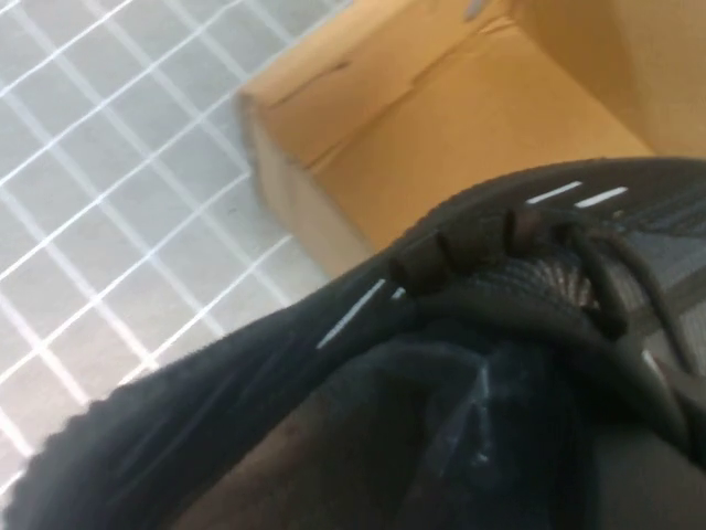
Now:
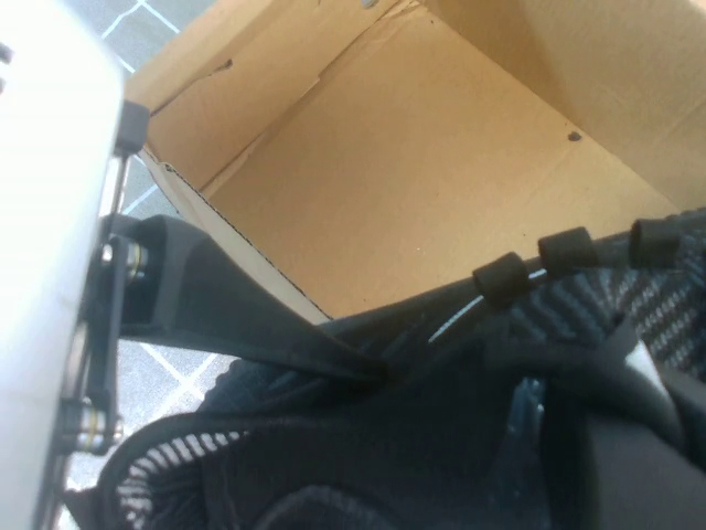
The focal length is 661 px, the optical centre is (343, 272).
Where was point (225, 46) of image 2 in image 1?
[346, 48]
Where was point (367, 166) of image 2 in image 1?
[450, 175]
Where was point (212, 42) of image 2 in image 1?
[336, 43]
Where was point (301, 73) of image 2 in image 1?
[397, 79]
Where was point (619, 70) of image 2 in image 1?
out of view
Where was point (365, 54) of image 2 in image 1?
[456, 66]
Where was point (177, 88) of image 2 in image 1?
[299, 84]
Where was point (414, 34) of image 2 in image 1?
[505, 51]
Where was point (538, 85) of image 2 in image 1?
[625, 111]
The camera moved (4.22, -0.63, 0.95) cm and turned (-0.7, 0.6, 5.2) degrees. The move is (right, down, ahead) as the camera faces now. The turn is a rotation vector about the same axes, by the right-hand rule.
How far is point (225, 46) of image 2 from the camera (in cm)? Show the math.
Same point in image 1: (346, 48)
Lens distortion: small
Without the rotation = (346, 48) rotated by (0.7, -0.6, -5.2) degrees = (318, 40)
Parallax in x = 318 - 225 = 93 px
Pixels from centre = 318 - 343 = -25 px
Depth = (focal length × move right - pixels from centre × move ahead) / parallax = (661 × 4.22 - (-25) × 0.95) / 93 = (2789.42 - (-23.75)) / 93 = 2813.17 / 93 = 30.2 cm
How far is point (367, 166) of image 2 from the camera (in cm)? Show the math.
Same point in image 1: (450, 175)
Lens distortion: small
Without the rotation = (450, 175) rotated by (0.7, -0.6, -5.2) degrees = (434, 158)
Parallax in x = 434 - 367 = 67 px
Pixels from centre = 434 - 343 = 91 px
Depth = (focal length × move right - pixels from centre × move ahead) / parallax = (661 × 4.22 - 91 × 0.95) / 67 = (2789.42 - 86.45) / 67 = 2702.97 / 67 = 40.3 cm
